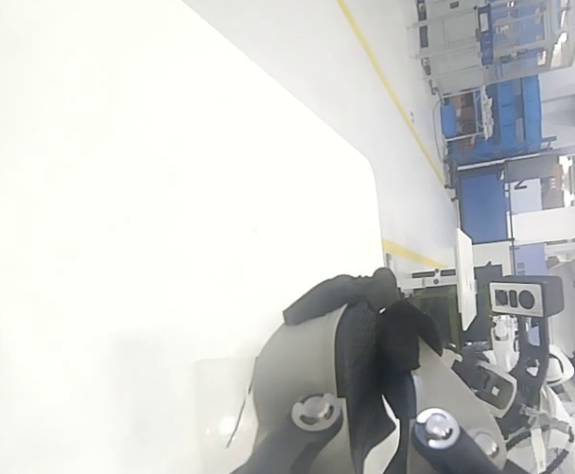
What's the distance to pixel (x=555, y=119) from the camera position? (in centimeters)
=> 507
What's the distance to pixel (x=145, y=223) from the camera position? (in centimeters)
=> 34
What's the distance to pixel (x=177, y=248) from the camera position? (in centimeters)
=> 36
